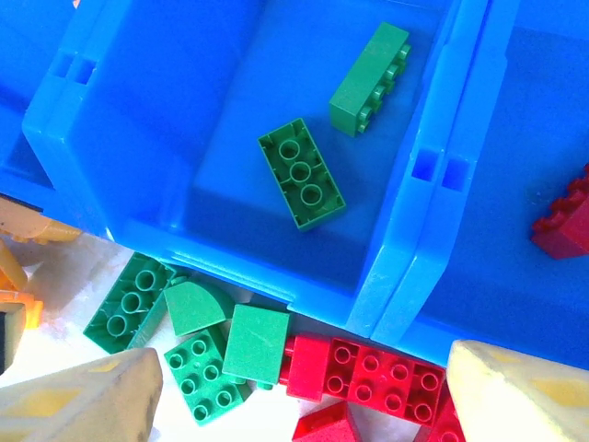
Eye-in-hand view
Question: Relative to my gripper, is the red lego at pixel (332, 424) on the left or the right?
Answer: right

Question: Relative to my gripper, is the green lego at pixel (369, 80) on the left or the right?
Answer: right

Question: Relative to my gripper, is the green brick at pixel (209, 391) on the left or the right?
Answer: left

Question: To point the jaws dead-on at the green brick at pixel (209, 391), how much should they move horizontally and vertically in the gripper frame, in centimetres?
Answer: left by 5.3, then down by 10.5

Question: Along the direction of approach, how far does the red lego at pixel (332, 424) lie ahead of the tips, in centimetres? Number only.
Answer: 5.5

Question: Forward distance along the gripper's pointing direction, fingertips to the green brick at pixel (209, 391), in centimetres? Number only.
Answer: 7.8

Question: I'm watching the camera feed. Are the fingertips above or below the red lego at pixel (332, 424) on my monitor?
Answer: above

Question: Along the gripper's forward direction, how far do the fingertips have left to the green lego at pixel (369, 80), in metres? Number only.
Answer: 0.162

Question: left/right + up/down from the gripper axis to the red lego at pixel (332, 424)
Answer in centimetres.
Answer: right by 1.7, then down by 10.1

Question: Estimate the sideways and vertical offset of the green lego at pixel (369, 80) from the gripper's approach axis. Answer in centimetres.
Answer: right by 4.2, then up by 5.9

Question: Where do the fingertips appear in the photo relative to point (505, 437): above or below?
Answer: above

